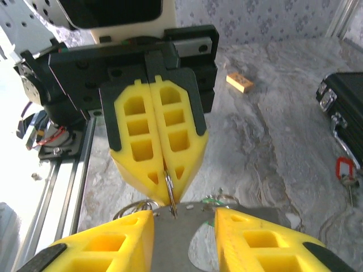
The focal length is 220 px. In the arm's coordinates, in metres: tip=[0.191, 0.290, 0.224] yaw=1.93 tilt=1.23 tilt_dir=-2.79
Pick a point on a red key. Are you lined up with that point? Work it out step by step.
Red key: at (344, 170)
Going straight down, the gripper lands at: (184, 235)
Gap right in the image ≈ 0.257 m
Gap up in the image ≈ 0.164 m
Image right, in the arm's axes = (cos(yaw), sin(yaw)) = (cos(1.93), sin(1.93)) = (-0.352, 0.936)
Image up, in the arm's axes = (-sin(yaw), cos(yaw)) = (-0.936, -0.352)
Move = gap right · image right + gap up · image up = 0.257 · (-0.352, 0.936) + 0.164 · (-0.936, -0.352) = (-0.244, 0.183) m
Target = tip + move = (0.191, 0.290) + (-0.244, 0.183) = (-0.053, 0.473) m
Distance to move = √((-0.244)² + 0.183²) = 0.305 m
Lined up (within 0.02 m)? 0.305 ≥ 0.02, so no
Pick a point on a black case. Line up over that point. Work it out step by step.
Black case: at (343, 96)
Going straight down, the gripper lands at: (184, 235)
Gap right in the image ≈ 0.282 m
Gap up in the image ≈ 0.276 m
Image right, in the arm's axes = (cos(yaw), sin(yaw)) = (cos(1.93), sin(1.93)) = (-0.352, 0.936)
Image up, in the arm's axes = (-sin(yaw), cos(yaw)) = (-0.936, -0.352)
Move = gap right · image right + gap up · image up = 0.282 · (-0.352, 0.936) + 0.276 · (-0.936, -0.352) = (-0.358, 0.167) m
Target = tip + move = (0.191, 0.290) + (-0.358, 0.167) = (-0.167, 0.457) m
Distance to move = √((-0.358)² + 0.167²) = 0.395 m
Already lined up (within 0.02 m)? 0.395 ≥ 0.02, so no
